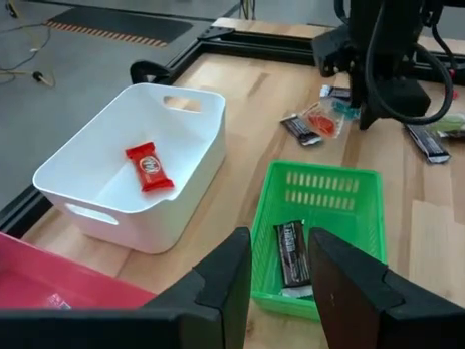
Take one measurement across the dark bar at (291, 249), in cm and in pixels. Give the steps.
Physical span ≈ 6.7 cm
Edges: (288, 222), (297, 287)
Span in the image = √((297 - 288)² + (287 - 222)²) = 66 px
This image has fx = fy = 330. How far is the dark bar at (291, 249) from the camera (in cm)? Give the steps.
Depth = focal length × physical span / span in the image = 330 × 6.7 / 66 = 33.5 cm
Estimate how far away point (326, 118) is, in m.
0.486
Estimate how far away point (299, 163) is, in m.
0.342
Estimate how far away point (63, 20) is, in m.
3.248
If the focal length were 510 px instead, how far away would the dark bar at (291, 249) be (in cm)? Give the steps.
Depth = focal length × physical span / span in the image = 510 × 6.7 / 66 = 51.8 cm
